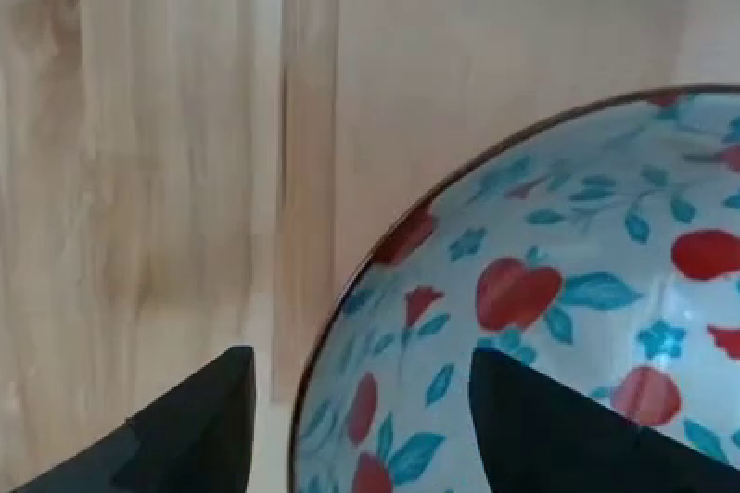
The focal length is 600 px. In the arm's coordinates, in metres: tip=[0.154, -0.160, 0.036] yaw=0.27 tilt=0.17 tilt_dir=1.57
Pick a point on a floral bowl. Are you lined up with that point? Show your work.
Floral bowl: pixel (631, 345)
Spot straight below the gripper: (350, 320)
Error right in the picture ≈ 0.071 m
Error up in the picture ≈ -0.007 m
Picture right, in the arm's axes = (cos(yaw), sin(yaw)) = (cos(0.27), sin(0.27)) = (0.964, 0.267)
Picture up, in the arm's axes = (-sin(yaw), cos(yaw)) = (-0.267, 0.964)
Move = error right × picture right + error up × picture up = 0.071 × (0.964, 0.267) + (-0.007) × (-0.267, 0.964) = (0.070, 0.012) m
New position = tip + move = (0.154, -0.160) + (0.070, 0.012) = (0.224, -0.148) m
Distance to move = √(0.070² + 0.012²) = 0.071 m
Lined up (within 0.02 m)? 0.071 ≥ 0.02, so no
